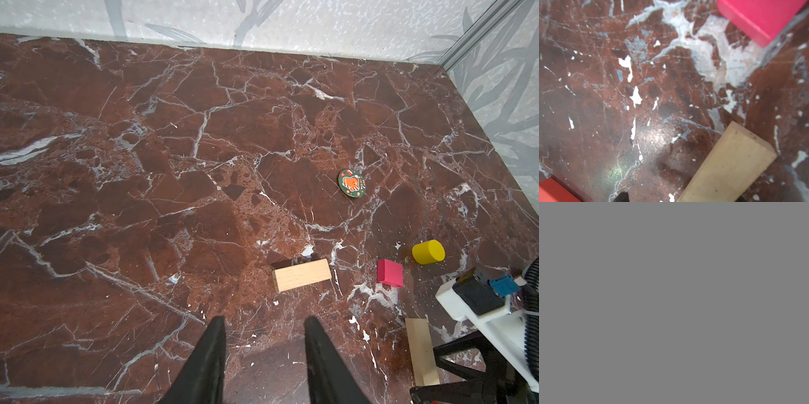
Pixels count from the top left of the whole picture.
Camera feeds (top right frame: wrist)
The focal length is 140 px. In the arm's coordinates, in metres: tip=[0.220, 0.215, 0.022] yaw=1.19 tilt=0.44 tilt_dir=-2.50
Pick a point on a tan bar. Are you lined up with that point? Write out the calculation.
Tan bar: pixel (724, 178)
Spot straight below the gripper: (677, 195)
Offset right in the image ≈ 0.029 m
Offset up in the image ≈ 0.022 m
Image right, in the arm's axes = (cos(yaw), sin(yaw)) = (cos(1.19), sin(1.19)) = (0.372, 0.928)
Image up, in the arm's axes = (-sin(yaw), cos(yaw)) = (-0.928, 0.372)
Move = offset right · image right + offset up · image up = 0.029 · (0.372, 0.928) + 0.022 · (-0.928, 0.372) = (-0.010, 0.035) m
Target = tip + move = (0.220, 0.215) + (-0.010, 0.035) = (0.210, 0.250) m
Length of the move = √((-0.010)² + 0.035²) = 0.036 m
Lined up (within 0.02 m)? 0.036 ≥ 0.02, so no
